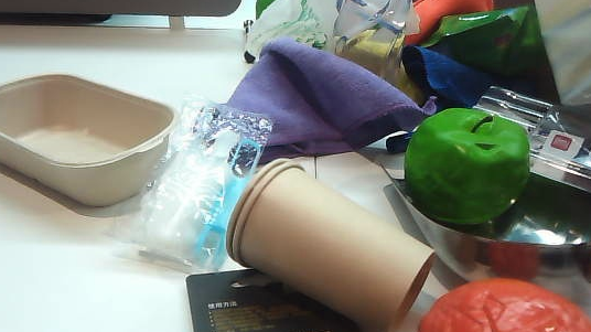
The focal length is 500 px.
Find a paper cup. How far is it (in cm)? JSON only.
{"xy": [333, 246], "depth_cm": 26.0}
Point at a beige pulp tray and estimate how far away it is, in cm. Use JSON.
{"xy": [66, 135], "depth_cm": 47.3}
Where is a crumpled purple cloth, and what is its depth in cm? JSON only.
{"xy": [320, 99], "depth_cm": 44.4}
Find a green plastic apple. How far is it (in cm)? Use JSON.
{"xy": [465, 164], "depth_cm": 32.0}
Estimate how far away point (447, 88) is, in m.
0.478
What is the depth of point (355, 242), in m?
0.258
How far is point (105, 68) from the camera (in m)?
0.625
